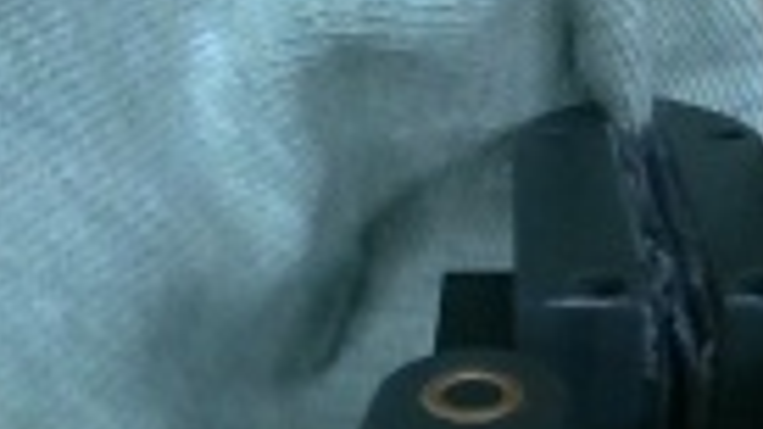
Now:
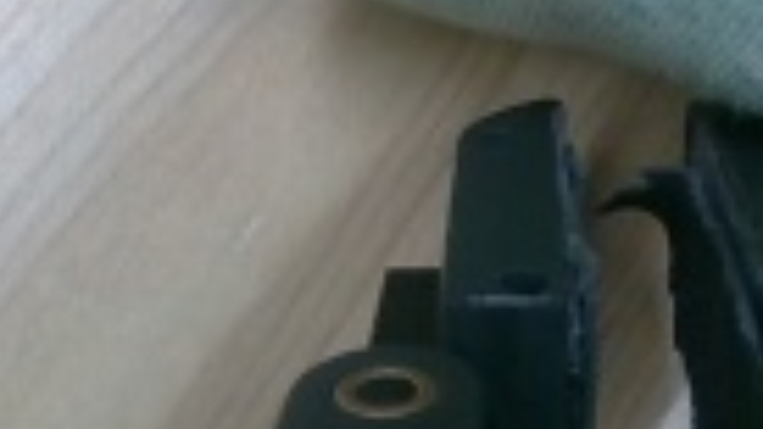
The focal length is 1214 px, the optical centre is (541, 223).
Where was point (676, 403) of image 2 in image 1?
out of view
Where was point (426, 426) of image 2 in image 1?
on the gripper
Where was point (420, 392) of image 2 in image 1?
on the gripper
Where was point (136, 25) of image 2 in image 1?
out of view
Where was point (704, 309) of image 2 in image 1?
on the gripper
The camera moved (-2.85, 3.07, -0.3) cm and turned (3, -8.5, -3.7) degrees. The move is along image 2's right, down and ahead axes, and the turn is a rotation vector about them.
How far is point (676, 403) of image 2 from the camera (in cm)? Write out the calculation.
Match in image 1: out of view, so can't triangulate
Depth ≈ 11.4 cm
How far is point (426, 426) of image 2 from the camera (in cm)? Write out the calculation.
Match in image 1: it moves with the camera, so can't triangulate
Depth ≈ 6.1 cm
